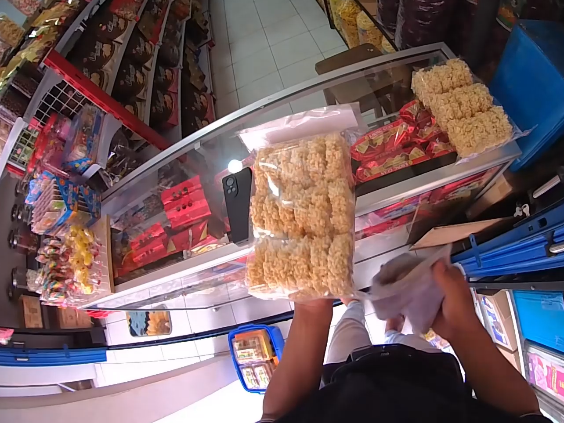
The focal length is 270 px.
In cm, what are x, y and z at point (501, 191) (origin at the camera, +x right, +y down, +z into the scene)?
(62.9, -6.3, 58.9)

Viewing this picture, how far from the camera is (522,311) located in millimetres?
674

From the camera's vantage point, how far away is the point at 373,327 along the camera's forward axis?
1483mm

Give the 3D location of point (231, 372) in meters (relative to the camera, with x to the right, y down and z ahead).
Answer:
(-0.343, 0.967, 1.413)

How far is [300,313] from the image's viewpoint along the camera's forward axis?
0.382m

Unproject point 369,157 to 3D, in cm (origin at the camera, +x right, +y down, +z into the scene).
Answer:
(21.0, -13.4, 62.7)

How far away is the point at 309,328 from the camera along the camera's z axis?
368mm

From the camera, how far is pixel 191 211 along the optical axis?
67.8 cm

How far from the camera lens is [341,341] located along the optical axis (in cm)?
78.1

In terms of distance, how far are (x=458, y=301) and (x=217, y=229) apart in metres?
0.569

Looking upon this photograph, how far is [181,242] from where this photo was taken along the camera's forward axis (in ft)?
2.169

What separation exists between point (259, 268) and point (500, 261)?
0.961 metres

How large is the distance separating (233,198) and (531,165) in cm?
78.4

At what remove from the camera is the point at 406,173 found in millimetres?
500

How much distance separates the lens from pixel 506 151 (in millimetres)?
420

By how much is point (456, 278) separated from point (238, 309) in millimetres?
1651
